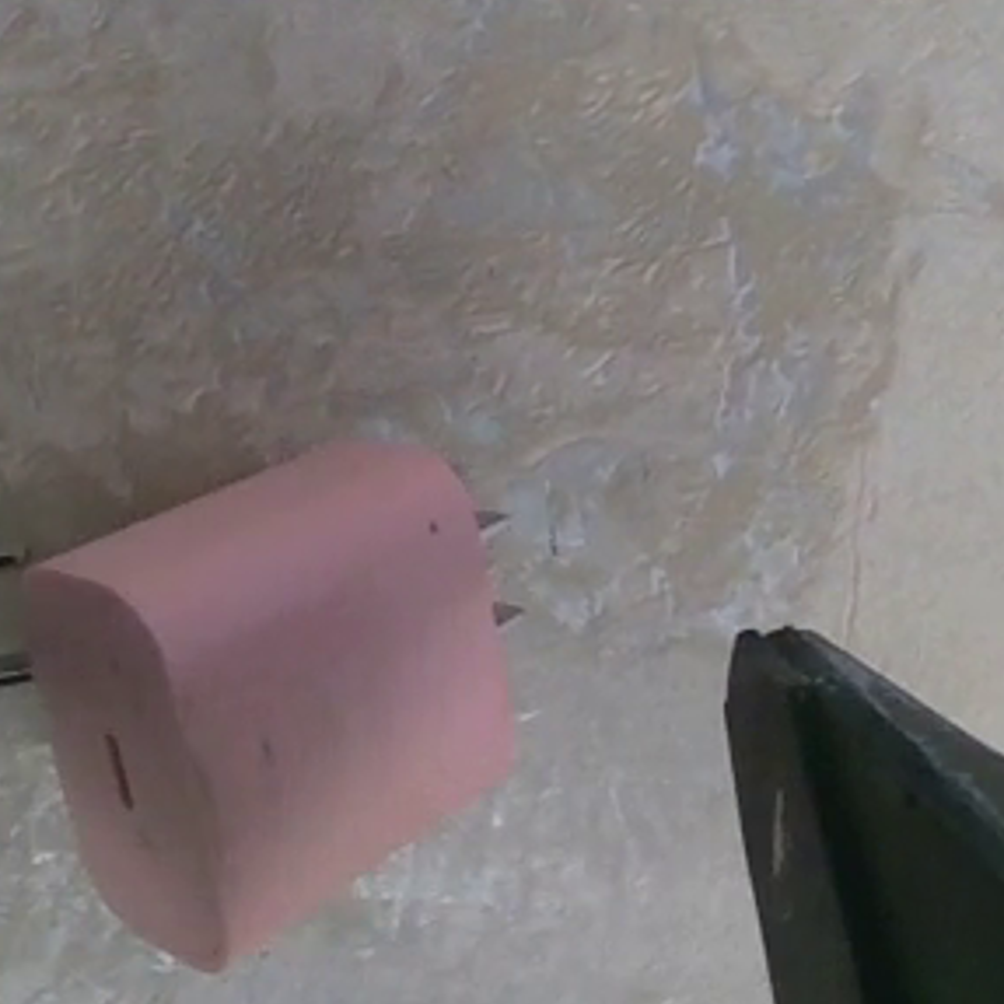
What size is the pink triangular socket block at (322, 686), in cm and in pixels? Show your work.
Physical size ≈ 4.9 cm
Opposite edges: (64, 792), (491, 618)
Size in pixels = √((491 - 64)² + (792 - 618)²) = 461 px
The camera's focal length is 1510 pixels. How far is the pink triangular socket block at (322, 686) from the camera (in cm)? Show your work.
Distance from the camera = focal length × physical size / size in pixels = 1510 × 4.9 / 461 = 16.0 cm
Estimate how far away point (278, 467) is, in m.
0.170
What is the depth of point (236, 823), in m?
0.148
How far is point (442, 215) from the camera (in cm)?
18.2
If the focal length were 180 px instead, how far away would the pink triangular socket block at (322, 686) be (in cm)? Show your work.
Distance from the camera = focal length × physical size / size in pixels = 180 × 4.9 / 461 = 1.9 cm
